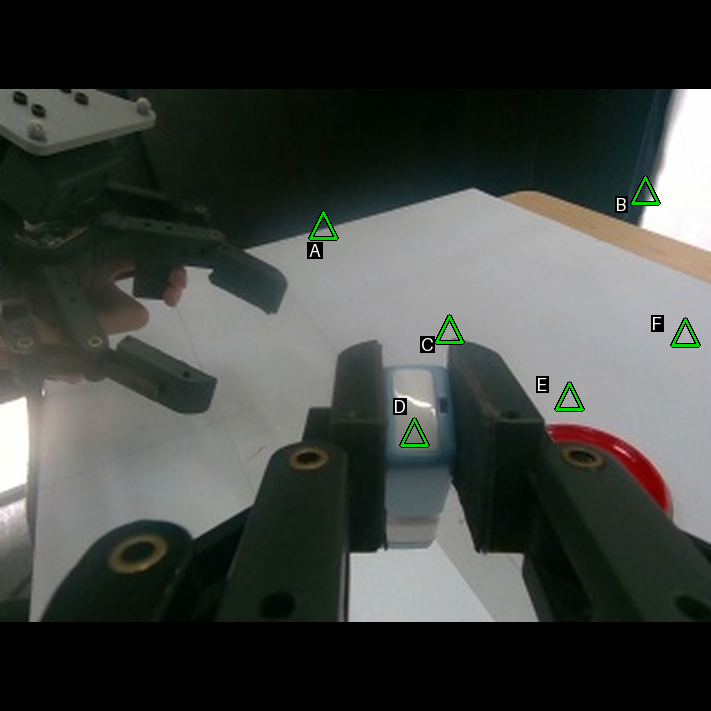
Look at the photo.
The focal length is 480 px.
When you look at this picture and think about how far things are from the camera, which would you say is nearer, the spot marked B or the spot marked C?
The spot marked C.
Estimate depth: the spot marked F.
I'd estimate 33.7 cm.
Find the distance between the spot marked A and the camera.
133.7 cm from the camera.
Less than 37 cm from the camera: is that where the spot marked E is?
Yes.
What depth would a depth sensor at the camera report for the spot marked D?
Estimated at 8.5 cm.
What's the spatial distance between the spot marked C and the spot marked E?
Just about 10.4 cm.
